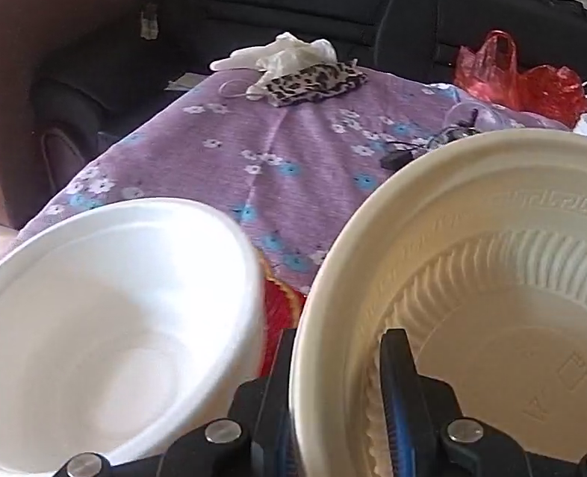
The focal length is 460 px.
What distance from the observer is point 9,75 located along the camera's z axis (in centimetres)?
110.5

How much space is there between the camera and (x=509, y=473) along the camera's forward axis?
63 mm

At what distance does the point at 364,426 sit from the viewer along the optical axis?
10.2 cm

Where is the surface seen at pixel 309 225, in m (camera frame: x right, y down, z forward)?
(0.015, -0.012, 0.419)

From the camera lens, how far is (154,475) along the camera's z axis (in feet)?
0.24

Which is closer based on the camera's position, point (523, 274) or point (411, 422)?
point (411, 422)

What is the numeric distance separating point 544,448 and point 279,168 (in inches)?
15.88

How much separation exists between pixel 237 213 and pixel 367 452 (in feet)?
1.10

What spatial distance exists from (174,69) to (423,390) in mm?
1605

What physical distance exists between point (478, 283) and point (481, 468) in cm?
7.8

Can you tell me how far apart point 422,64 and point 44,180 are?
135.4 centimetres

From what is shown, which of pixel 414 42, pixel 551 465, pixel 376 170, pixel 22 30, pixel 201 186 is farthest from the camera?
pixel 414 42

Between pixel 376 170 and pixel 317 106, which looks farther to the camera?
pixel 317 106

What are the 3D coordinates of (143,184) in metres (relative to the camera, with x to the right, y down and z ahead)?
(-0.146, -0.051, 0.427)

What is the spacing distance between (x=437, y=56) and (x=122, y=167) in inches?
48.93

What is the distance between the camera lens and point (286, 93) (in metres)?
0.60

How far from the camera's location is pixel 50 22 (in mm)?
1166

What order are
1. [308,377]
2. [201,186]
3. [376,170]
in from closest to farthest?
[308,377], [201,186], [376,170]

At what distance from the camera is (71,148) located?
1.31 metres

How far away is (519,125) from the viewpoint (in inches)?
24.15

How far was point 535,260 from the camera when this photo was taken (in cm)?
13.3

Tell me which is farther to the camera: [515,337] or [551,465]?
[515,337]

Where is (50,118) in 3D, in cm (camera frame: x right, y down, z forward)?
(-77.5, -36.6, 126.8)
